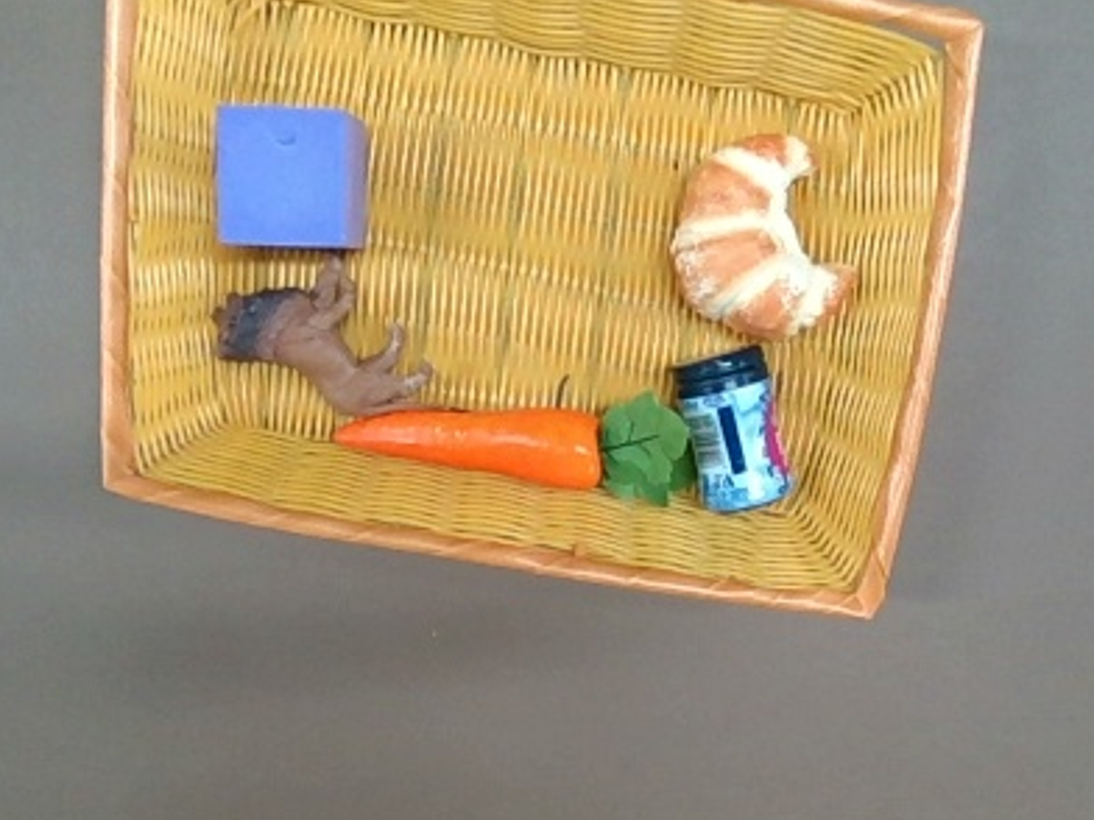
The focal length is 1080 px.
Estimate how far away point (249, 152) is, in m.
0.49
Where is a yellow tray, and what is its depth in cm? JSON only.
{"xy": [154, 188], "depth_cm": 51.1}
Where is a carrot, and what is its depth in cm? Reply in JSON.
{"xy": [464, 439], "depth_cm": 56.0}
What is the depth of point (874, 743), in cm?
61.3
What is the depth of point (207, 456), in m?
0.55
